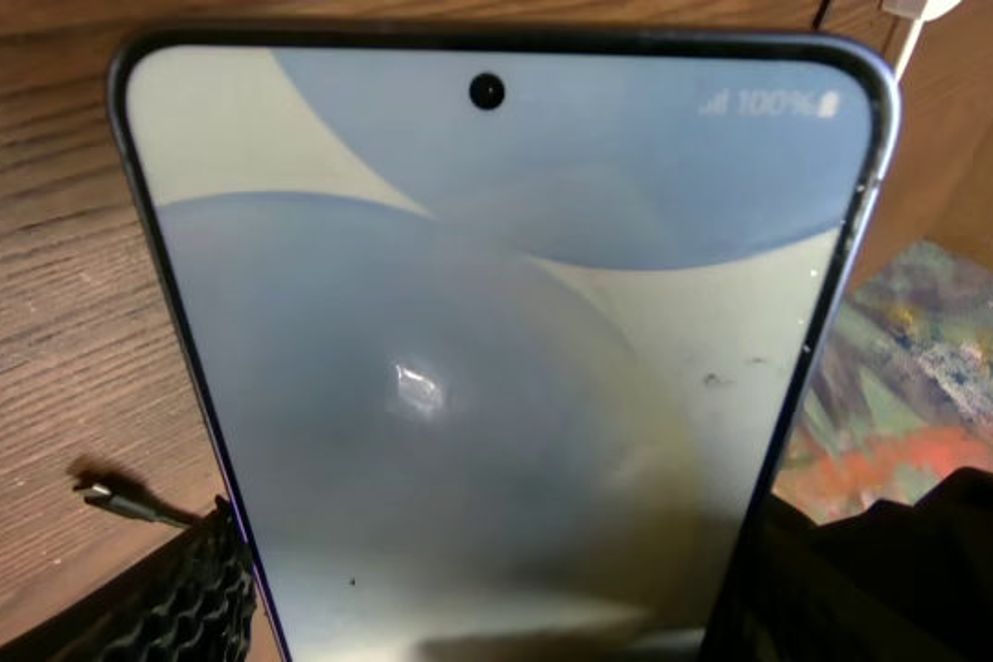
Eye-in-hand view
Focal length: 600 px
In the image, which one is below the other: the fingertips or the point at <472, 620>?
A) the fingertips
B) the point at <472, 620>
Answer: B
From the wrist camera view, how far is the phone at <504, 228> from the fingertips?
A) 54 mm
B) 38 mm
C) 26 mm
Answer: A
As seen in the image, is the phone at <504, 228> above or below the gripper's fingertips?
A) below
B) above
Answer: B
